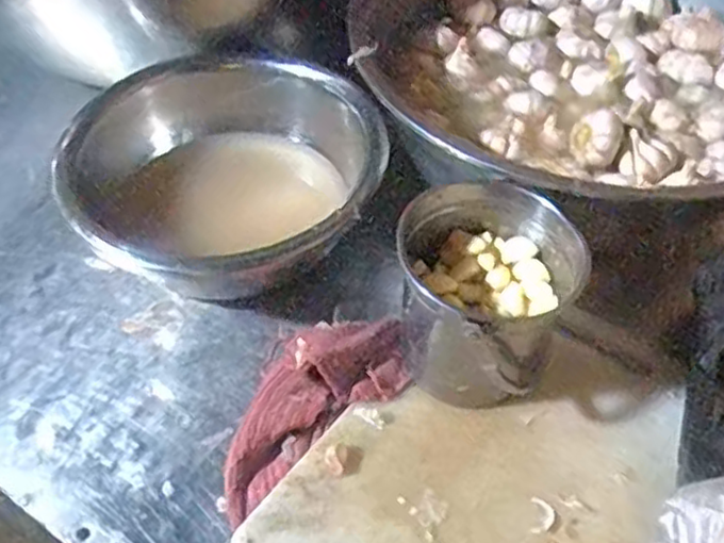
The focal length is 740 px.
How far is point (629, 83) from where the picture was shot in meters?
0.73

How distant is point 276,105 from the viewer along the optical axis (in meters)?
0.73

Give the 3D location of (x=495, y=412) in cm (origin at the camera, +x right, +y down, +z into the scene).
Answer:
(10.6, 11.1, 58.5)

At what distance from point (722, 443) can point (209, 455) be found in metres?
0.39

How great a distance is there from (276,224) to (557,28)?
14.85 inches

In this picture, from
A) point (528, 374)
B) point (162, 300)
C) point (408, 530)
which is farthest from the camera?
point (162, 300)

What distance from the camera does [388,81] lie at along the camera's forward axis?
0.70 meters

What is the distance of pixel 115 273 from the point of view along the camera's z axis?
2.297 feet

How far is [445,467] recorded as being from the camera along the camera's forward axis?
0.56 meters

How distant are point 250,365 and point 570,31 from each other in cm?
48.8

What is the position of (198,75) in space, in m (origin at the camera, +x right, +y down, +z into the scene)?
(-0.161, -0.194, 0.730)

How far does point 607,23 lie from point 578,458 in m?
0.48

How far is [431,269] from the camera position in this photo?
1.906 ft

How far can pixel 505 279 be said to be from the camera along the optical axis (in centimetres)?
57.3

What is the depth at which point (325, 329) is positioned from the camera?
60.2 cm

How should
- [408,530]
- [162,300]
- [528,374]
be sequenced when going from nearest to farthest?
[408,530] < [528,374] < [162,300]

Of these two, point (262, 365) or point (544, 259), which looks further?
point (262, 365)

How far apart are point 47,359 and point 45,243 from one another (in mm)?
146

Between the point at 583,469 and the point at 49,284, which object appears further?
the point at 49,284

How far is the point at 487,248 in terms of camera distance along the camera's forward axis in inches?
22.80

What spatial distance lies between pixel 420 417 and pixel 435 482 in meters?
0.06

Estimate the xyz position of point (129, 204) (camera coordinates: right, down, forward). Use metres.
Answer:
(-0.234, -0.067, 0.744)

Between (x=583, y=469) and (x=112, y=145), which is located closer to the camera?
(x=583, y=469)
